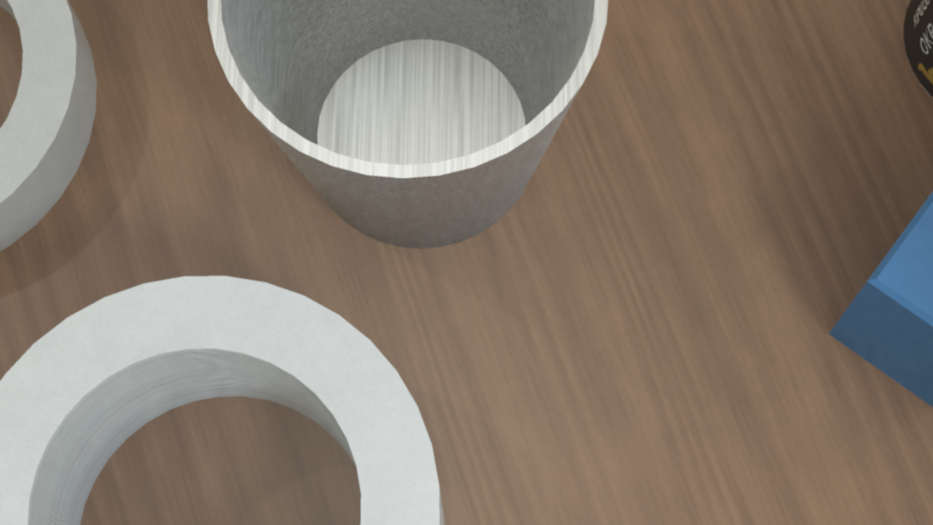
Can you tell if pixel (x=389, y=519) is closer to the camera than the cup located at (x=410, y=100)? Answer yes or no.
Yes
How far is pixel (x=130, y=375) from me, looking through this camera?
Around 39.3 cm.
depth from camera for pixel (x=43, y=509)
The camera is 38.9 cm from pixel (x=43, y=509).
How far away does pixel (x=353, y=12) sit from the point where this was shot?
Somewhere near 44.0 cm.
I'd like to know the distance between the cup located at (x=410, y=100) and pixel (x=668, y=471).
Close to 12.2 cm.
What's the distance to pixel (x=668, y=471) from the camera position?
The depth is 42.6 cm.
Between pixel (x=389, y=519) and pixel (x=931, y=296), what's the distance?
Around 13.7 cm.
